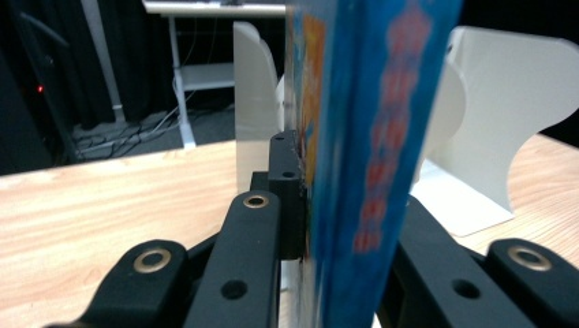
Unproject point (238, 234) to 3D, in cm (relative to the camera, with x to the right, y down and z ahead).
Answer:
(-1.1, 1.5, 6.5)

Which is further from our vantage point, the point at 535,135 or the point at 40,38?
the point at 40,38

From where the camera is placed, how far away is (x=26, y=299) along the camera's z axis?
0.212m

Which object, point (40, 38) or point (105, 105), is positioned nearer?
point (40, 38)

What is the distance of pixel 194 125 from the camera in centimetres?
191.8

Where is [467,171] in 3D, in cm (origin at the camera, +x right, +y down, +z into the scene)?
(21.6, 0.9, 35.8)

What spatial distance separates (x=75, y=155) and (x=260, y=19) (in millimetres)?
1324

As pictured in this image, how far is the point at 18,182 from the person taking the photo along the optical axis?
0.326m

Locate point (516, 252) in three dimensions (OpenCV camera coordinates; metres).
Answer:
(0.048, 0.018, 0.062)

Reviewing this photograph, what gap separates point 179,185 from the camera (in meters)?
0.336

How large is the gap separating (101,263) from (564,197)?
1.642 feet

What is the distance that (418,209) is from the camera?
0.076 metres

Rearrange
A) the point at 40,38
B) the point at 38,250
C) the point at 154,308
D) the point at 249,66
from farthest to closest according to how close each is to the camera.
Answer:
the point at 40,38 > the point at 38,250 > the point at 249,66 > the point at 154,308

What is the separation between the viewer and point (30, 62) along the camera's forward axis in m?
1.076

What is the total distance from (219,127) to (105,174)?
1613 mm

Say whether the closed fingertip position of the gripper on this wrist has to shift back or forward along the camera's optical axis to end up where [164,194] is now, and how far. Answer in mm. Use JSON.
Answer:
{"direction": "forward", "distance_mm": 209}

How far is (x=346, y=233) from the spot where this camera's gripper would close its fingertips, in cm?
6.1

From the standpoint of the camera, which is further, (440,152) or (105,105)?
(105,105)

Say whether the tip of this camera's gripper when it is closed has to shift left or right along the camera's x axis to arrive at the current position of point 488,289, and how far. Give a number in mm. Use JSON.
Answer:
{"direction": "right", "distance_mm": 25}

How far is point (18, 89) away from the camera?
1080mm

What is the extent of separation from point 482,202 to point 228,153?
31.5 cm

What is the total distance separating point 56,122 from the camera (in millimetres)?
1217

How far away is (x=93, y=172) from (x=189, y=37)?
1665mm

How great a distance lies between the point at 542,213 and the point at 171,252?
0.405m

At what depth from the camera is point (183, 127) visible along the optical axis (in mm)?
1792

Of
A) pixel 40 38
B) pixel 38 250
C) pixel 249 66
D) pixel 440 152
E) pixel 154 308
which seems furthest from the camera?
pixel 40 38

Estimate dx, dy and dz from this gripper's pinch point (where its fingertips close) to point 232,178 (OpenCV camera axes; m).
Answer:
(-0.078, 0.015, 0.242)
